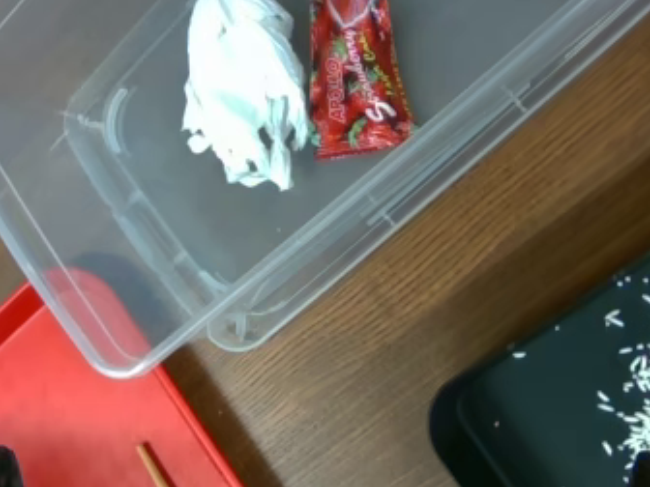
Prompt: Between the point at (x=300, y=84) and the point at (x=503, y=279), how far is it? I need it in m.
Response: That's roughly 0.141m.

Prompt: Find the real distance, not the image one, between the point at (x=418, y=455) and the point at (x=503, y=149). I need it in m.
Response: Just about 0.161m.

Prompt: How far back from the lens is the point at (x=134, y=230)? I need it in m.
Response: Looks like 0.365m.

